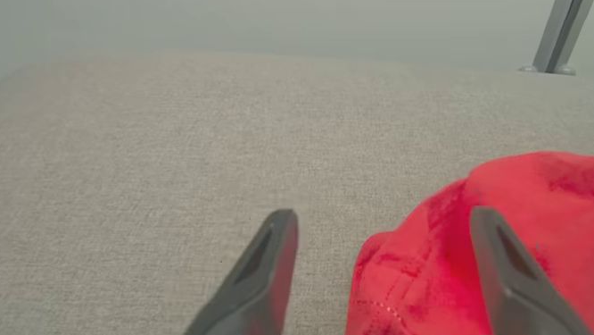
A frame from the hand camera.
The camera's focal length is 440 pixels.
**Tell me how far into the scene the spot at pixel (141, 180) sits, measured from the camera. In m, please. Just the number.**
0.295

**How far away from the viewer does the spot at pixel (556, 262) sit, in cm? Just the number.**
14.7

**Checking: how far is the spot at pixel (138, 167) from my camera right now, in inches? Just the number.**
12.0

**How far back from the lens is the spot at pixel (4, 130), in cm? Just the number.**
35.9

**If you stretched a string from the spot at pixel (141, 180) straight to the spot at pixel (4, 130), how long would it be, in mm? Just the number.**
132

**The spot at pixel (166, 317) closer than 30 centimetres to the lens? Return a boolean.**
true

